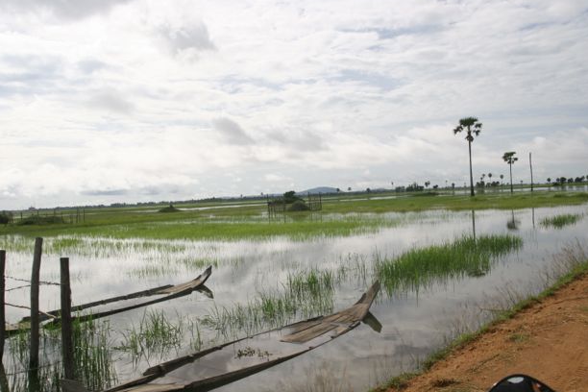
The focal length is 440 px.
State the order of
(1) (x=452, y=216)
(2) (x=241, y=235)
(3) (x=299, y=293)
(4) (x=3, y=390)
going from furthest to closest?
1. (1) (x=452, y=216)
2. (2) (x=241, y=235)
3. (3) (x=299, y=293)
4. (4) (x=3, y=390)

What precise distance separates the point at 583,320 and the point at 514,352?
1744mm

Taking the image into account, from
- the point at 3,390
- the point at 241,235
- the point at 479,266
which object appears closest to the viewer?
the point at 3,390

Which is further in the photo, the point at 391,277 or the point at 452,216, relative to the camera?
the point at 452,216

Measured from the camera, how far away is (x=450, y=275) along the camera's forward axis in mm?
11550

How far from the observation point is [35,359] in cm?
682

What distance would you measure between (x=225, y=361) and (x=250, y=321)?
205 centimetres

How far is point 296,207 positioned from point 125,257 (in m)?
28.0

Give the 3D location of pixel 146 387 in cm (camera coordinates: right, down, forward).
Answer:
(-190, 247, 562)

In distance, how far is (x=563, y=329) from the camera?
21.1 ft

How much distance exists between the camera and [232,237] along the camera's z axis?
71.2 ft

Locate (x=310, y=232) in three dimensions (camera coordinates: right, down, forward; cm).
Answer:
(86, 185, 2242)

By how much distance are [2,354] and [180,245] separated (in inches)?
502

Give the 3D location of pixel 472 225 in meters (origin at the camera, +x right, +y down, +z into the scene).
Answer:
(9.22, 1.52, 22.68)

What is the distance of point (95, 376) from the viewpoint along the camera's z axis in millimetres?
6423

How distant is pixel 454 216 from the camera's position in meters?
28.6

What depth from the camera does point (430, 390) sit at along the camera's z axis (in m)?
5.03

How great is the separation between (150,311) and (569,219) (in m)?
21.5

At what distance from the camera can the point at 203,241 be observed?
21.1m

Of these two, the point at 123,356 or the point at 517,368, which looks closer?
the point at 517,368

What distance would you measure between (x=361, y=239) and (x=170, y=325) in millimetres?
11749

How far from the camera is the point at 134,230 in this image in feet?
95.5

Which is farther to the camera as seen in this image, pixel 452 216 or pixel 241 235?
pixel 452 216
